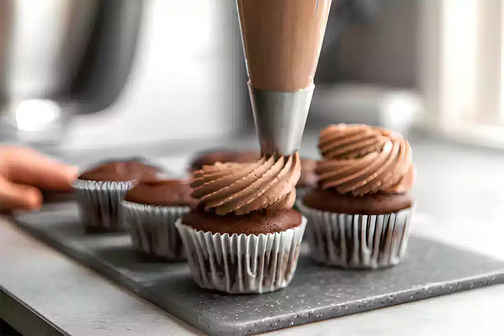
Can you tell me which is farther away, the metal piping tip or the spot at pixel column 106, row 216?
The spot at pixel column 106, row 216
depth check: the white fluted cupcake liner at column 242, row 259 vs the spot at pixel column 104, row 195, which is farther
The spot at pixel column 104, row 195
Please report the distance between the lens and the cupcake with frosting piled high at column 361, row 197. No need to be exact. Spell it out.
Sixty-three centimetres
Say whether the spot at pixel column 269, row 200 is located less than 100 centimetres from the camera that shot this. Return a boolean.
True
The spot at pixel column 2, row 169 — depth? No need to be exact. Spell it out.
Eighty centimetres
What's the distance between the metal piping tip at column 280, row 118 and the cupcake with frosting piled high at column 361, row 197? No need to be exact. Spell it out.
Nine centimetres
